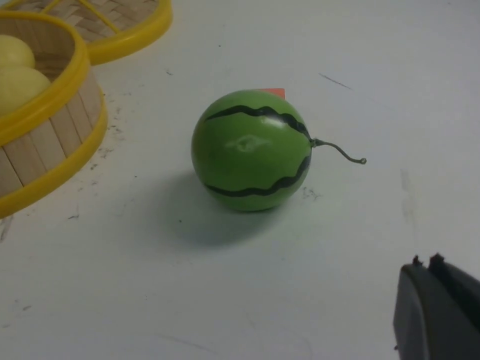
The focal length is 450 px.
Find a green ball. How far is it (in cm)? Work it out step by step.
Position in the image: (250, 150)
Edge pixels: (243, 90), (294, 193)
Span in the image = sqrt((294 - 243)^2 + (193 - 90)^2) = 115 px
True span: about 7.0 cm
Depth = focal length * true span / span in the image = 450 * 7.0 / 115 = 27.4 cm
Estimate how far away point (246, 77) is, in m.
0.44
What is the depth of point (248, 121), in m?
0.26
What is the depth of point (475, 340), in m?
0.08
